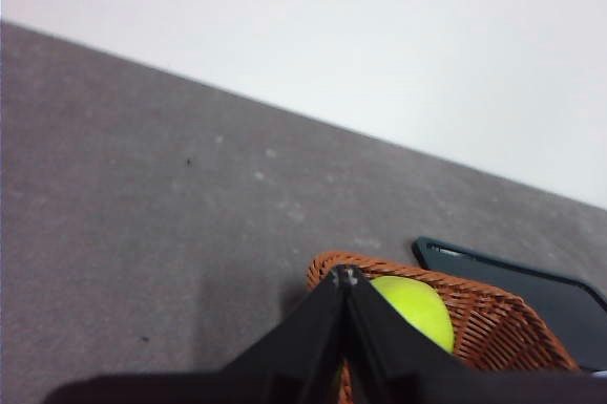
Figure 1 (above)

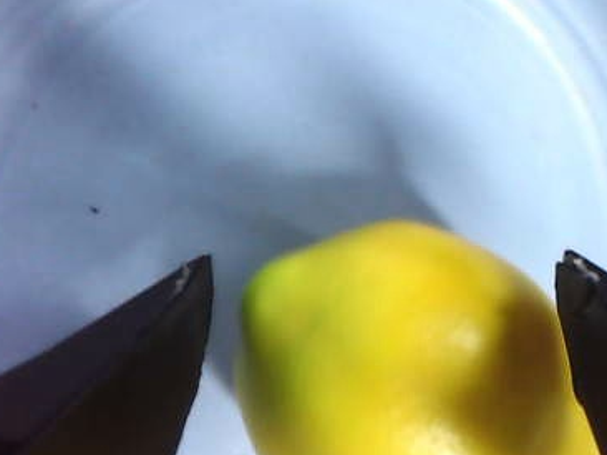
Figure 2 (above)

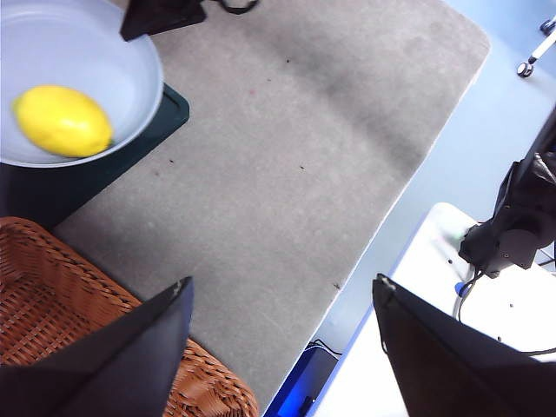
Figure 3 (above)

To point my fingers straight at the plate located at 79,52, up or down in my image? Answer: up
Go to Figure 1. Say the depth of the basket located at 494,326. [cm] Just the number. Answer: 38.4
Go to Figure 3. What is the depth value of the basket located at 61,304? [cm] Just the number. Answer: 37.8
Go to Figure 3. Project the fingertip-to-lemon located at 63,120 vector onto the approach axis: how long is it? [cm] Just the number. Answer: 25.1
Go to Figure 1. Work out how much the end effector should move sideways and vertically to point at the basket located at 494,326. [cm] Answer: 12.0 to the right / 16.9 down
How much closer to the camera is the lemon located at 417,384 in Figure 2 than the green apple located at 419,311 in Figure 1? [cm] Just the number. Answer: 16.4
